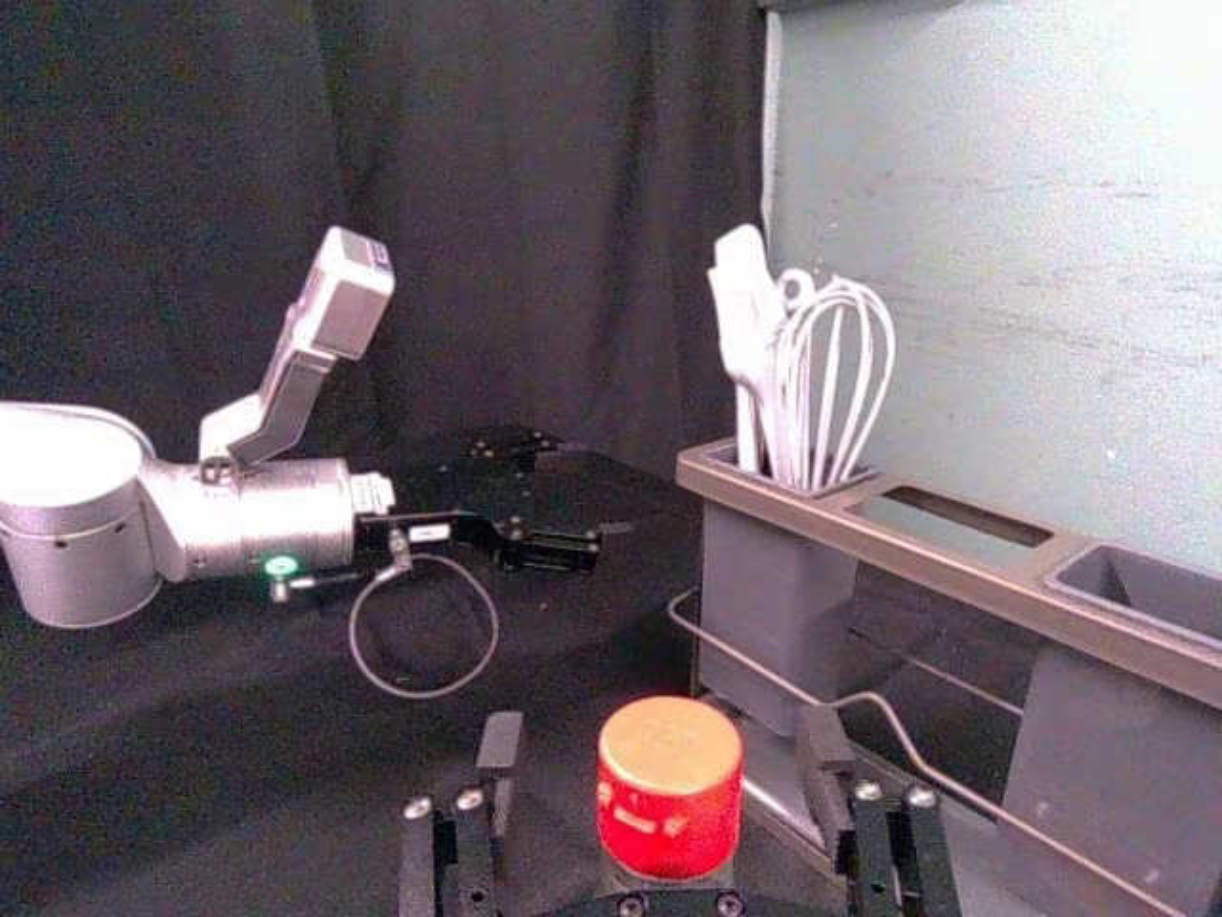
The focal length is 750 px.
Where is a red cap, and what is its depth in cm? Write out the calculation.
Pixel: (667, 788)
Opposite edges: (596, 789), (741, 789)
Span in the image = 741 - 596 = 145 px
Real span ≈ 2.9 cm
Distance = focal length · real span / span in the image = 750 · 2.9 / 145 = 15.0 cm
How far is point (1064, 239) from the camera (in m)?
0.702
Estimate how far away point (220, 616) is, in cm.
50.2
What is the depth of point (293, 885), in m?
0.319
